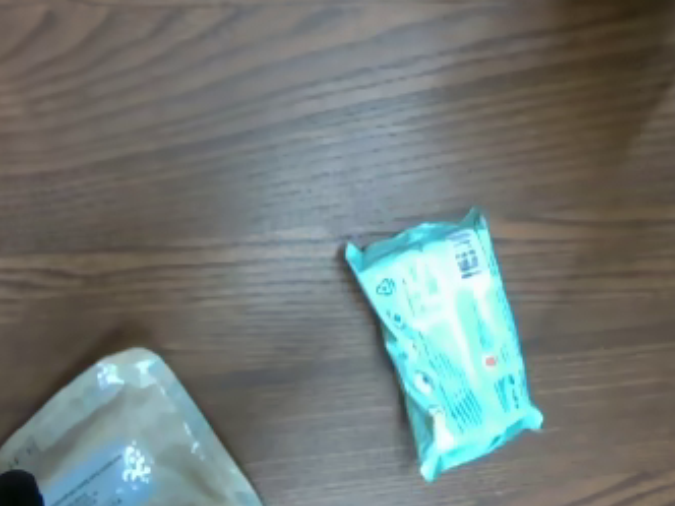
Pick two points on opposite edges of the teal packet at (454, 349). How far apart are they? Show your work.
Physical span ≈ 12.6 cm
Edge pixels: (412, 229), (490, 451)
Span in pixels = √((490 − 412)² + (451 − 229)²) = 235 px
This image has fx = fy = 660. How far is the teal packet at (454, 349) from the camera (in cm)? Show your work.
Depth = focal length × physical span ÷ span in pixels = 660 × 12.6 ÷ 235 = 35.4 cm
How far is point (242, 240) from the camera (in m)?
0.350
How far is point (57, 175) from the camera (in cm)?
33.1
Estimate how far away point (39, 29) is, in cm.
32.7
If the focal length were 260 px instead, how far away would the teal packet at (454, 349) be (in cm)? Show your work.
Depth = focal length × physical span ÷ span in pixels = 260 × 12.6 ÷ 235 = 13.9 cm
